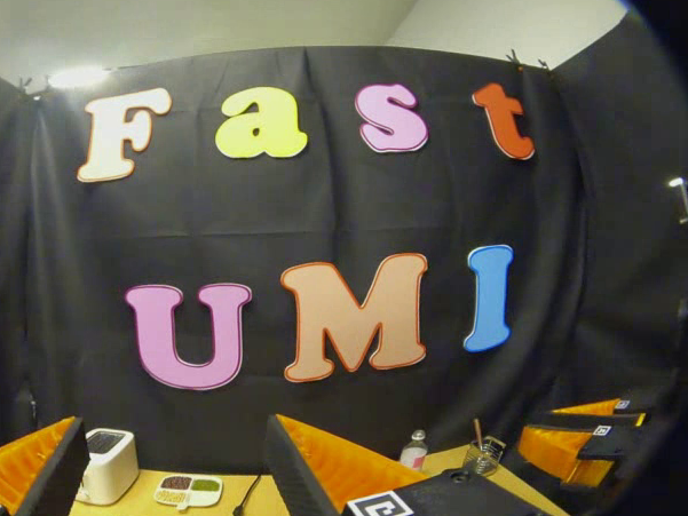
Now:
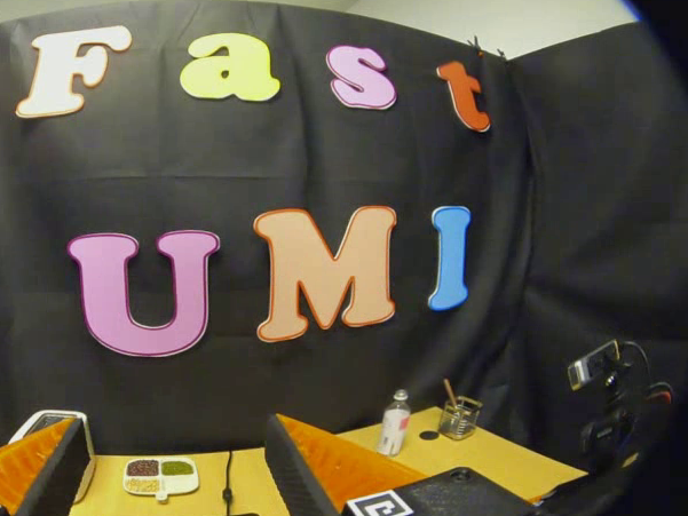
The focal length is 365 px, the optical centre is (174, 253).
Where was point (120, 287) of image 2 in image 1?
[168, 330]
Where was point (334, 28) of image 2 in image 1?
[363, 66]
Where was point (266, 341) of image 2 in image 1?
[293, 381]
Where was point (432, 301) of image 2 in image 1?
[467, 343]
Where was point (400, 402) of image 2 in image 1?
[417, 441]
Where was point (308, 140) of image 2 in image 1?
[337, 191]
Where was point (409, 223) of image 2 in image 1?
[442, 267]
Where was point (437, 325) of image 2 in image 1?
[474, 366]
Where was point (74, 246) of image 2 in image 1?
[130, 295]
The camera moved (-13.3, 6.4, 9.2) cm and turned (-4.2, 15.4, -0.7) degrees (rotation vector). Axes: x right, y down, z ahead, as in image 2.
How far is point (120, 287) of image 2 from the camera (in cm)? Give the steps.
Same point in image 1: (168, 330)
Lens distortion: too large to triangulate
Estimated depth: about 73.1 cm
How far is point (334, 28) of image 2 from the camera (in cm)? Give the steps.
Same point in image 1: (363, 66)
Lens distortion: too large to triangulate
Estimated depth: about 72.3 cm
